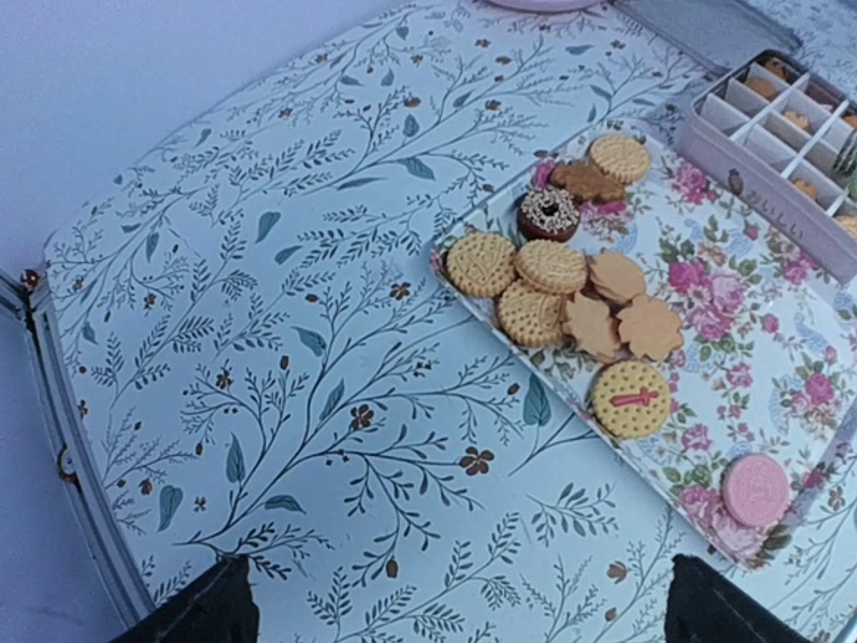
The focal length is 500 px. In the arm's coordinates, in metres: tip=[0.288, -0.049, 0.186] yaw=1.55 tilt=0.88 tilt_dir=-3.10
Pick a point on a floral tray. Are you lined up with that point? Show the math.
Floral tray: at (778, 370)
Going straight down, the gripper lands at: (486, 568)
Error right in the image: about 0.198 m
Error up in the image: about 0.107 m
Image right, in the arm's axes = (cos(yaw), sin(yaw)) = (cos(1.55), sin(1.55)) = (0.021, 1.000)
Image up, in the arm's axes = (-sin(yaw), cos(yaw)) = (-1.000, 0.021)
Move = error right * image right + error up * image up = 0.198 * (0.021, 1.000) + 0.107 * (-1.000, 0.021) = (-0.103, 0.200) m
Goal = tip + move = (0.288, -0.049) + (-0.103, 0.200) = (0.185, 0.151) m
Distance to move = sqrt((-0.103)^2 + 0.200^2) = 0.225 m
Lined up (within 0.02 m)? 0.225 >= 0.02, so no
